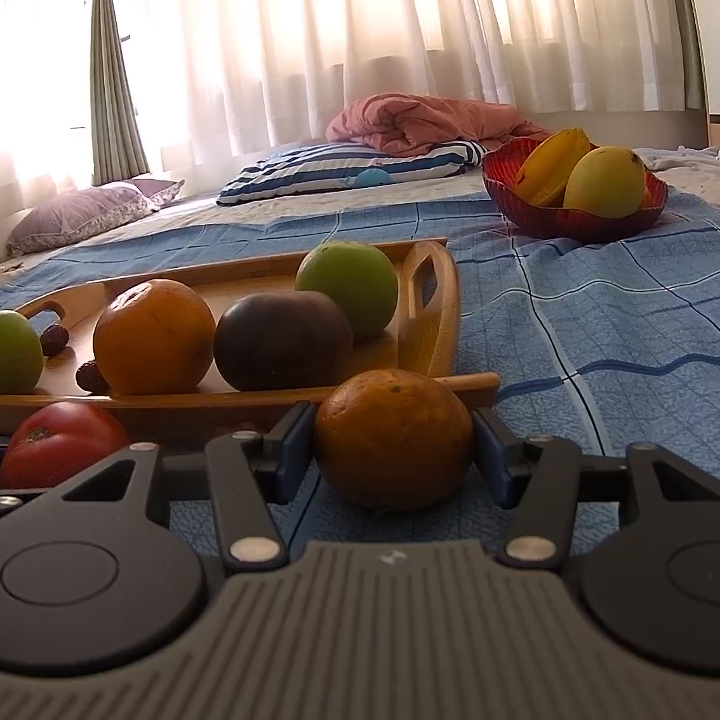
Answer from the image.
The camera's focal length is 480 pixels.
Query: In the wrist camera's frame, what's the left/right, up/down and forward/back translation from the dark fruit near <275, 340> to the orange near <392, 438>? Use centimeters.
Result: 5.0 centimeters right, 1.8 centimeters down, 7.7 centimeters back
Query: hey, in this photo is the dark fruit near <275, 340> on the left or right side of the tomato near <63, 438>?
Result: Right
Query: Given that the orange near <392, 438> won't move, must the tray near <180, 415> go left or right to reach it?
Result: Right
Query: is the orange near <392, 438> less than 2.7 centimeters across
Answer yes or no.
Result: No
